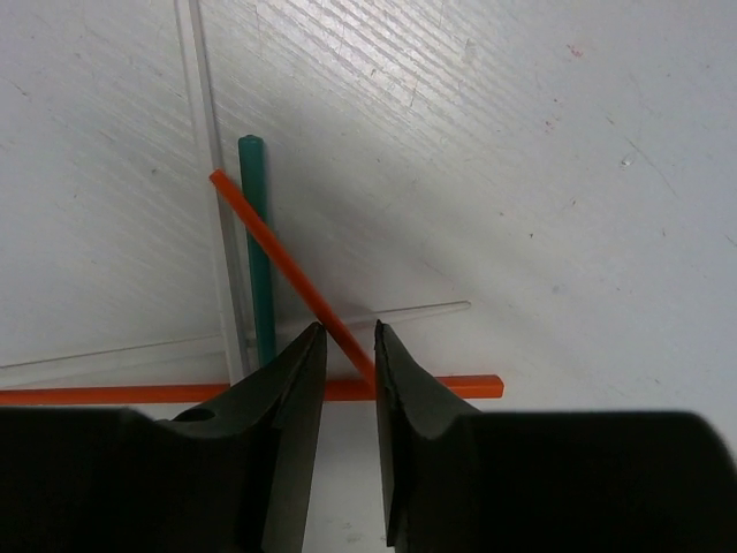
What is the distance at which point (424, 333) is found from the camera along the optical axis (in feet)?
0.539

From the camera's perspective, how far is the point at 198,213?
0.462ft

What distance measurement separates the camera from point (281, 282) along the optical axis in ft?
0.500

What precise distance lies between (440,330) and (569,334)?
5.1cm

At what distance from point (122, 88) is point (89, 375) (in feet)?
0.317

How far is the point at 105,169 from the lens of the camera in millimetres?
133

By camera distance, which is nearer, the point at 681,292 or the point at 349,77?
the point at 349,77

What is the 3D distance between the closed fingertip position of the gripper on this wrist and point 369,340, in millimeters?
15

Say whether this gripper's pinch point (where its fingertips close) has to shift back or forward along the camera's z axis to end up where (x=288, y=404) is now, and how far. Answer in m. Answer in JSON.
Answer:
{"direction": "back", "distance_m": 0.054}

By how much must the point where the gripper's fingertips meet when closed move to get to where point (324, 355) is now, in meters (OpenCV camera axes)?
(-0.009, 0.008, 0.004)

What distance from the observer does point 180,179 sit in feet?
0.448

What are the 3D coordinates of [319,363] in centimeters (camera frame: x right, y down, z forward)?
(-1.6, 2.6, 14.8)

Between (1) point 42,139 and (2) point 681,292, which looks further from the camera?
(2) point 681,292

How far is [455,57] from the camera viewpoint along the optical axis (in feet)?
0.434

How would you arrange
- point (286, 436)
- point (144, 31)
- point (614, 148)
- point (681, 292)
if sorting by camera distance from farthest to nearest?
point (681, 292)
point (614, 148)
point (144, 31)
point (286, 436)

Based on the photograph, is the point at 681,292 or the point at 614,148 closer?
the point at 614,148

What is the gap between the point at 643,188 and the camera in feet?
0.503

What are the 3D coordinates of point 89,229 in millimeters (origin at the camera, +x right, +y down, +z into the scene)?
(-87, -17, 139)

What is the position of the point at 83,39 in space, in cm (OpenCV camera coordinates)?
(-7.7, -6.6, 12.1)

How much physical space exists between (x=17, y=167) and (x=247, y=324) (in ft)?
0.268

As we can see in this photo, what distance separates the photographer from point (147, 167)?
134mm

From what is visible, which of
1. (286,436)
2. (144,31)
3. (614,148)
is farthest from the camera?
(614,148)

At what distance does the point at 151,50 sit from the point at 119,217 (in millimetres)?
50

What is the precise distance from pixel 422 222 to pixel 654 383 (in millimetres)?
123

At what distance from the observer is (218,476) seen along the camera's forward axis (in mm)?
56

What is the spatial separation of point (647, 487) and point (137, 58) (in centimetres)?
14.7

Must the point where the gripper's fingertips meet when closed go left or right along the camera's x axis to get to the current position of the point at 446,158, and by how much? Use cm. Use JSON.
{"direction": "right", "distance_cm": 3.1}
